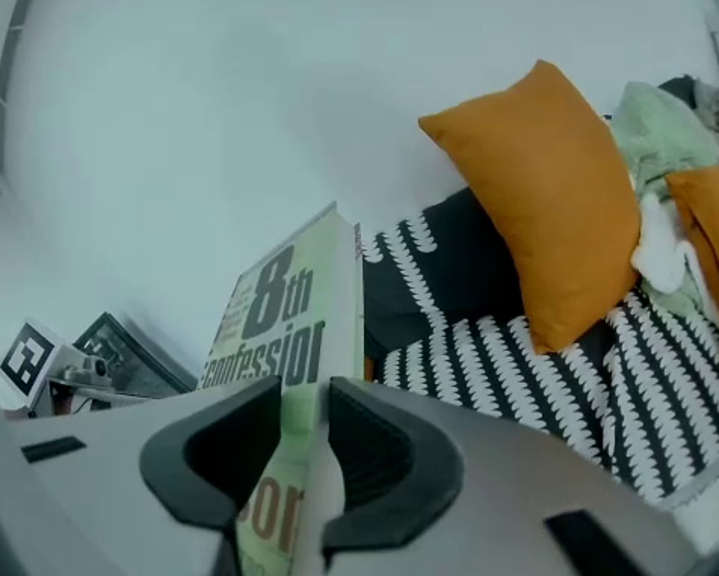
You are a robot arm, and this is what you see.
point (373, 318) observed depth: 25.7 in
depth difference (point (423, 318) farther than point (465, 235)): 4.2 in
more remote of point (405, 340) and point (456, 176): Point (405, 340)
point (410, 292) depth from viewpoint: 24.0 in
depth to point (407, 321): 25.5 in
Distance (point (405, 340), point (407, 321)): 2.6 in
